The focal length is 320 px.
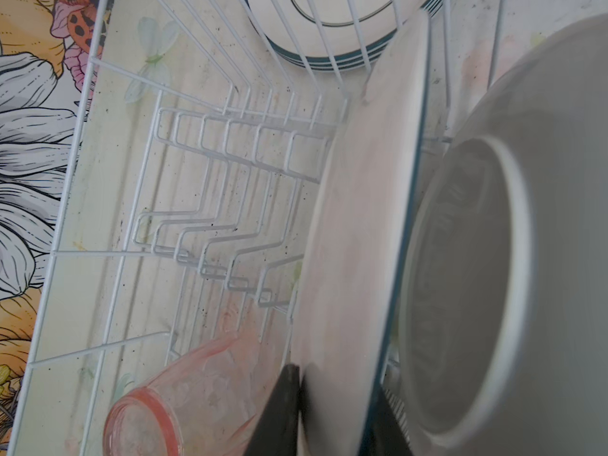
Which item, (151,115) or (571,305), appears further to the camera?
(151,115)

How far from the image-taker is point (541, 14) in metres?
0.20

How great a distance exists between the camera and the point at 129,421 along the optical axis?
0.21 m

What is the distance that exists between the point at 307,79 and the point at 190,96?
13.8 cm

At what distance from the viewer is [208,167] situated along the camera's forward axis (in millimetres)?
339

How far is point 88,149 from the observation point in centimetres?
45.5

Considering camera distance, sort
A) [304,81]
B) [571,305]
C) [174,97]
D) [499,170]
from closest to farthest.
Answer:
[571,305], [499,170], [304,81], [174,97]

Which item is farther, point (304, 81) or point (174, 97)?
point (174, 97)

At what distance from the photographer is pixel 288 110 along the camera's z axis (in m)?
0.29

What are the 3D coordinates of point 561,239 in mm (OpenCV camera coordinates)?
(62, 3, 74)

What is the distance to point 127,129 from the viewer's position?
41.4 cm

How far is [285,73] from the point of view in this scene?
0.28m

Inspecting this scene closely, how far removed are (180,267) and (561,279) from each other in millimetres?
349

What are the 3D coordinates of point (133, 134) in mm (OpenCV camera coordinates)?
(-209, -110, 408)

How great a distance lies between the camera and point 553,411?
0.07m

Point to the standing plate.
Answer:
(357, 220)

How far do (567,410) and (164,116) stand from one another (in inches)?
16.25

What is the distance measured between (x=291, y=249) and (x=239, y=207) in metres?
0.07
